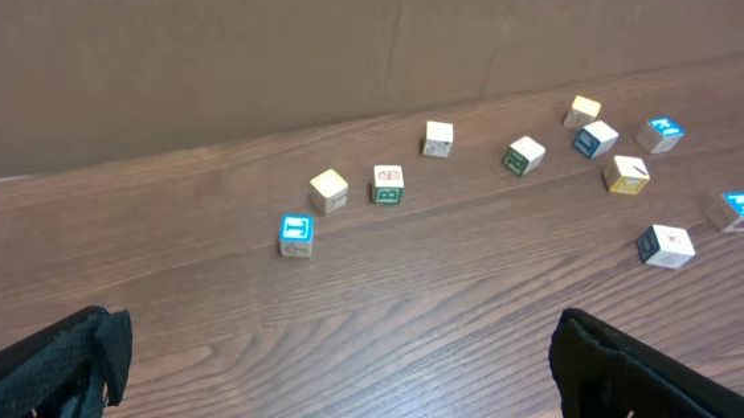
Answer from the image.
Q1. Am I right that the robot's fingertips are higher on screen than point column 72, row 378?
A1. Yes.

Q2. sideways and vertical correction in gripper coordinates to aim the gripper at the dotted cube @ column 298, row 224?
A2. Left 0.9 inches; down 6.0 inches.

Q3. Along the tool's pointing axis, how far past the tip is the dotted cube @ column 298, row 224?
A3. ~11.4 inches.

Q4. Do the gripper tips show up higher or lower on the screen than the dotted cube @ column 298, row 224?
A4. Lower.

